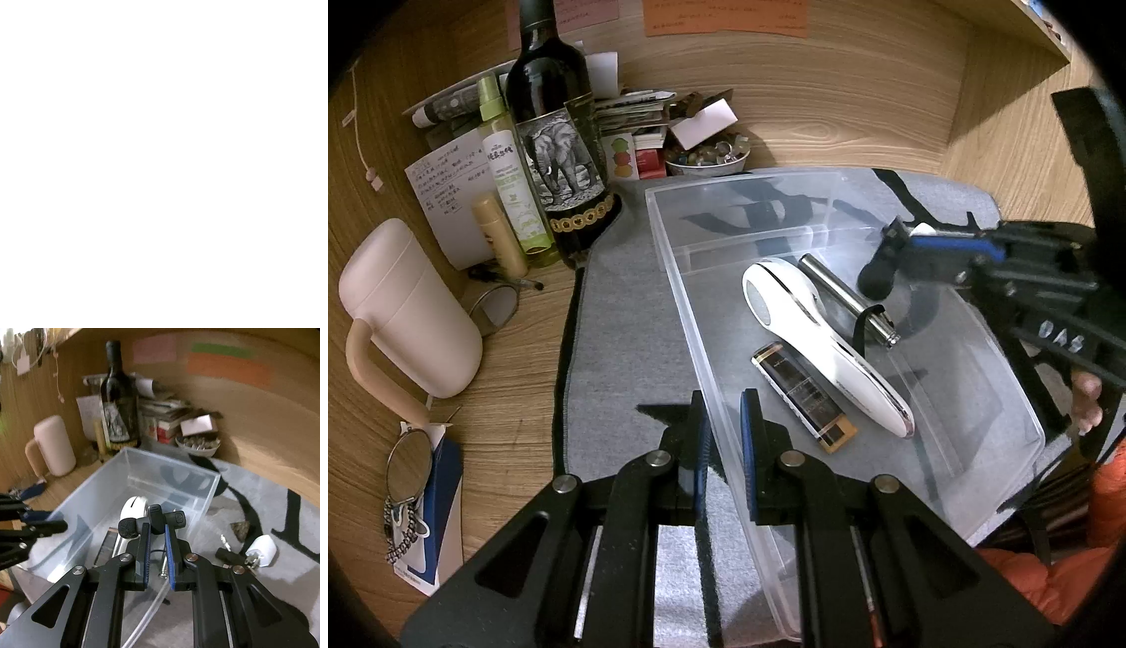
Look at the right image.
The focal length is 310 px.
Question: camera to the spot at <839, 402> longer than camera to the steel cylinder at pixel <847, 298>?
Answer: No

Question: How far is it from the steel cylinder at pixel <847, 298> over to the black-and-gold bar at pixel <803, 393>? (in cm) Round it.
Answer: 9 centimetres

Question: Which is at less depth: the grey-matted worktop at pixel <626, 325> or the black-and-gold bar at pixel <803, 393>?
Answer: The black-and-gold bar

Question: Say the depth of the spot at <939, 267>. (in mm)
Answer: 122 millimetres

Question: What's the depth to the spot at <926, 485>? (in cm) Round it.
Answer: 15 centimetres

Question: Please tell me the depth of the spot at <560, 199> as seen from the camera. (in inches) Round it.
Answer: 8 inches

